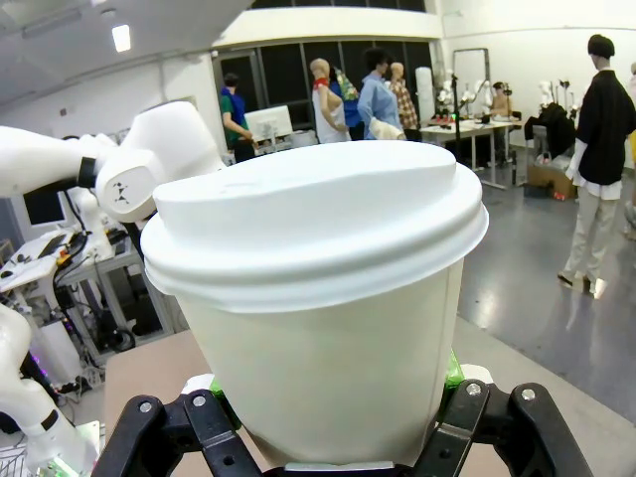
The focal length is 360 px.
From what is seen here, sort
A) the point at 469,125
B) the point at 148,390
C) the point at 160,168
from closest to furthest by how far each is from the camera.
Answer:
the point at 160,168 < the point at 148,390 < the point at 469,125

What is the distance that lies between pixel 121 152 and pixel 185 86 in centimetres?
620.0

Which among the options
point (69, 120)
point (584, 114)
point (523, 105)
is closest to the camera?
point (584, 114)

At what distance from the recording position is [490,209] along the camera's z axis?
12.423 feet

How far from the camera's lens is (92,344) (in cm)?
193.3

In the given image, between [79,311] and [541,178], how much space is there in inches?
195.76

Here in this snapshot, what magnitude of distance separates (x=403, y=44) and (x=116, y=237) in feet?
23.039

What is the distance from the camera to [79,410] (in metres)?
1.706

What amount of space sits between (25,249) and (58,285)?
894 mm

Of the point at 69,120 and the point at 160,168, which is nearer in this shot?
the point at 160,168

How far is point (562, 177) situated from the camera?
144.10 inches

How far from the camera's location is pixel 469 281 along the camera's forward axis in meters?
2.553

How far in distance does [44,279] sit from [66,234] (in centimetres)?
64.9

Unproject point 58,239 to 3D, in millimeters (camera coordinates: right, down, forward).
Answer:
(-1979, -58, 2257)

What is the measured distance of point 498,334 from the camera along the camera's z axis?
1960 mm

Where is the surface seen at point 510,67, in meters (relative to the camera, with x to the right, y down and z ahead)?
(3.733, -3.513, 5.741)

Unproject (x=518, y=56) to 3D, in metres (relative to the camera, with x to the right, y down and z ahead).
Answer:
(3.803, -3.645, 5.472)

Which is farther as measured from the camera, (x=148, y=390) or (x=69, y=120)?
(x=69, y=120)

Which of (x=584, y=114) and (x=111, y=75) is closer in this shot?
(x=584, y=114)

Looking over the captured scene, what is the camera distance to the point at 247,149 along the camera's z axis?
15.067ft

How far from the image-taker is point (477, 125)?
387.9 centimetres

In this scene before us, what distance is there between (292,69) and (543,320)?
19.885 ft

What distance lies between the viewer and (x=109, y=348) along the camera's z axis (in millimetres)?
2030
